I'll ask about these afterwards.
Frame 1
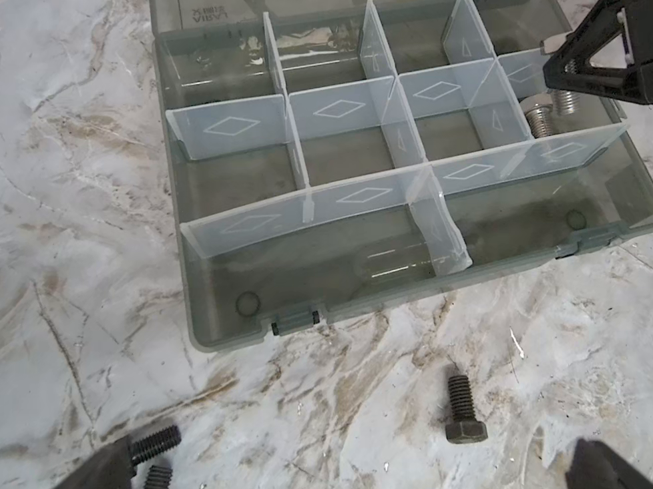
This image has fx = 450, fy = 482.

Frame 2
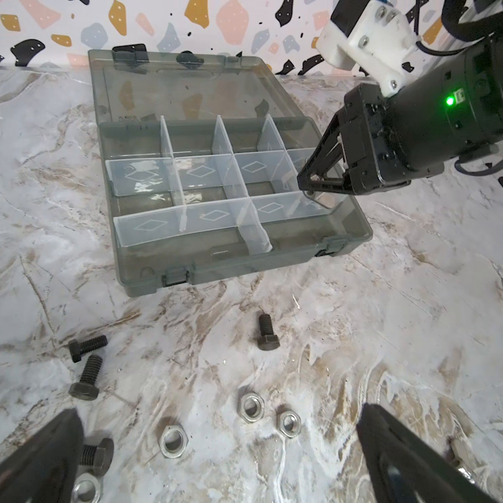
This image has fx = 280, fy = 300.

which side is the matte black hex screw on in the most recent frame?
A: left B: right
A
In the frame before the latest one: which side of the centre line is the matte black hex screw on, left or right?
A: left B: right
B
